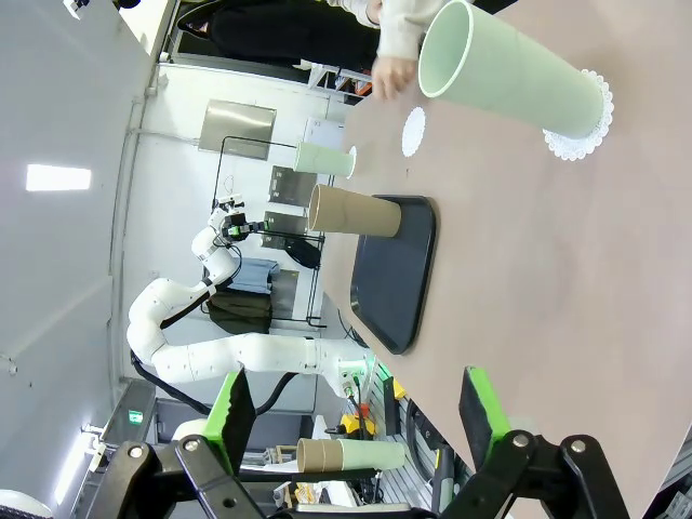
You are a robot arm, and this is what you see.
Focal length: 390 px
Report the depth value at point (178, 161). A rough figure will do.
Depth: 398 cm.

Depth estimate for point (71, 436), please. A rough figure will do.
I'd estimate 283 cm.

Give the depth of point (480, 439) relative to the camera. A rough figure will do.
Looks like 11 cm.

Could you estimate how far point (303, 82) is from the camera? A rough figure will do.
The depth is 411 cm.

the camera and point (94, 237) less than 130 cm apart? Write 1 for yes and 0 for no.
0

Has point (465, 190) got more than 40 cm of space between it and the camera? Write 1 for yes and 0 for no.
1

